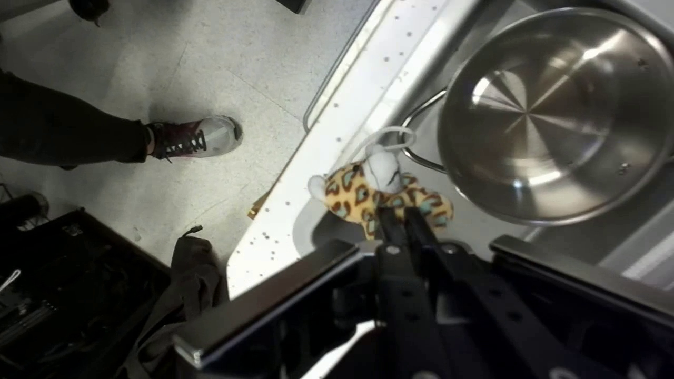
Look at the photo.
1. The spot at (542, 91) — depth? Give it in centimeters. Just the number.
23.5
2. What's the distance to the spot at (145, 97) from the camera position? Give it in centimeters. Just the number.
91.6
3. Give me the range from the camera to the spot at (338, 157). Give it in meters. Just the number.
0.263
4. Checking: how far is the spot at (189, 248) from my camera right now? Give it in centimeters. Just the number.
96.6
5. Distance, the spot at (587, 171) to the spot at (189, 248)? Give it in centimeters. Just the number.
90.9
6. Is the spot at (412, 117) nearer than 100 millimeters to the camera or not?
No.
